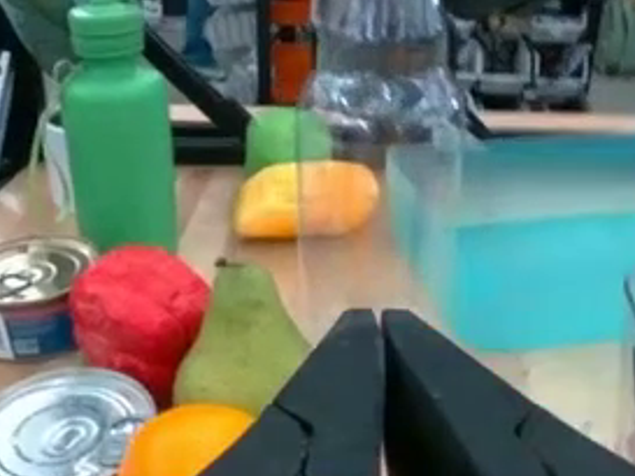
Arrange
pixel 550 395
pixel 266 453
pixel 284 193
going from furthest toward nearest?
1. pixel 284 193
2. pixel 550 395
3. pixel 266 453

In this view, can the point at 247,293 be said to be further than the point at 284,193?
No

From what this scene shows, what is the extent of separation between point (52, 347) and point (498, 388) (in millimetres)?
403

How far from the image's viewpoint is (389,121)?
347 millimetres

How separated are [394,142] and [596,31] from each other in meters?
2.159

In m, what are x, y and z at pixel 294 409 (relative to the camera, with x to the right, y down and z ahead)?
(-0.002, 0.017, 0.074)

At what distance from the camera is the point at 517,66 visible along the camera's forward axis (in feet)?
7.679

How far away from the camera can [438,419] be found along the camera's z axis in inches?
2.89

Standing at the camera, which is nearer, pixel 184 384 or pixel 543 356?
pixel 184 384

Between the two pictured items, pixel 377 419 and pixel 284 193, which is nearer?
pixel 377 419

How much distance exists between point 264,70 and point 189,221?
2.169 meters

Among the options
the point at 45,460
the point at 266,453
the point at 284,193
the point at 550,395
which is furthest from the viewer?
the point at 284,193

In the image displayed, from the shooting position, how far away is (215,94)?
2.271 feet

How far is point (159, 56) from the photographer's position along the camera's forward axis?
67.1cm

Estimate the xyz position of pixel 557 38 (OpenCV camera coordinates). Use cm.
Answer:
(72.1, -60.4, 226.7)

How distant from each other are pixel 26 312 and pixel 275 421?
1.275 feet

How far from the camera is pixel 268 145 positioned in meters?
0.604

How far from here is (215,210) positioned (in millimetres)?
627

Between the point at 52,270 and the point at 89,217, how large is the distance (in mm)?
79

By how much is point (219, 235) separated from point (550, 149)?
280 mm

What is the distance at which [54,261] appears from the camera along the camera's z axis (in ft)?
1.506

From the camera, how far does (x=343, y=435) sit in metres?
0.068

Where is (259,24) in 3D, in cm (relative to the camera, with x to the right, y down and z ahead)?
(-20.6, -75.1, 262.0)
